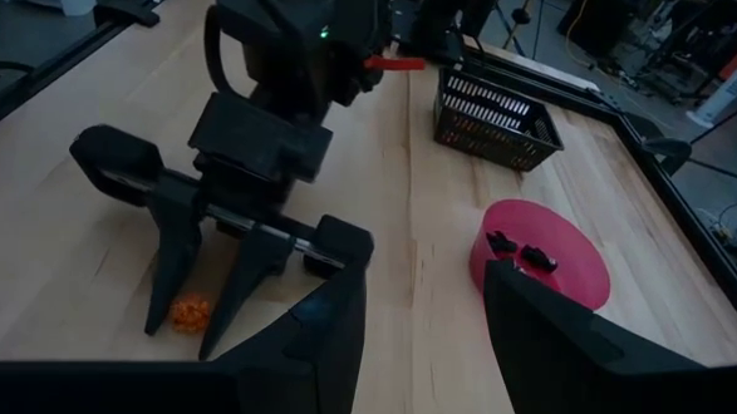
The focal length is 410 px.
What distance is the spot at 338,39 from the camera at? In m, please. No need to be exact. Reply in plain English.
The spot at 338,39 appears at a camera distance of 0.25 m.
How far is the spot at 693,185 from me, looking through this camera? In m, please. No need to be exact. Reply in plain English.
The estimated depth of the spot at 693,185 from the camera is 2.66 m.
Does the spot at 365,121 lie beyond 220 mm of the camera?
yep
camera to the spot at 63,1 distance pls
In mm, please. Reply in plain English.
From the viewpoint of this photo, the spot at 63,1 is 1932 mm away.
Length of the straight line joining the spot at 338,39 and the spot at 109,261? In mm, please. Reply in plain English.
From the spot at 338,39 to the spot at 109,261 it is 205 mm.
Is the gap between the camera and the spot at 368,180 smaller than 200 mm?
nope
